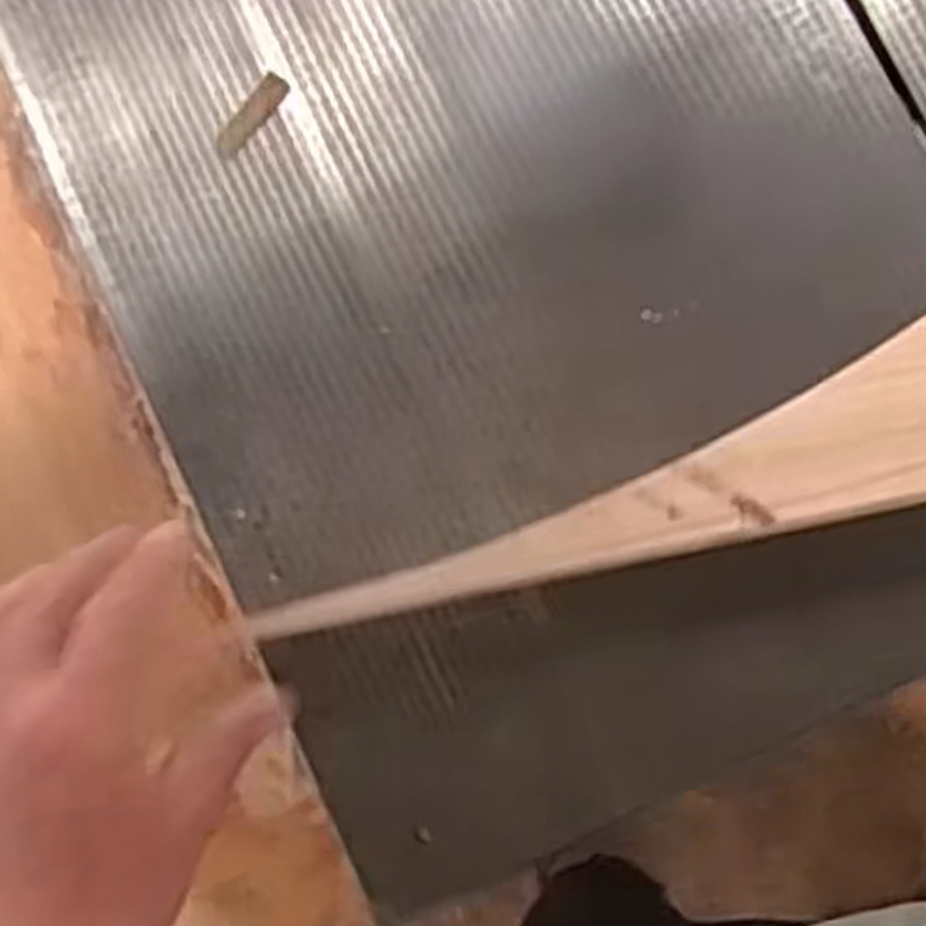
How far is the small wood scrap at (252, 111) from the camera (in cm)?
52.7
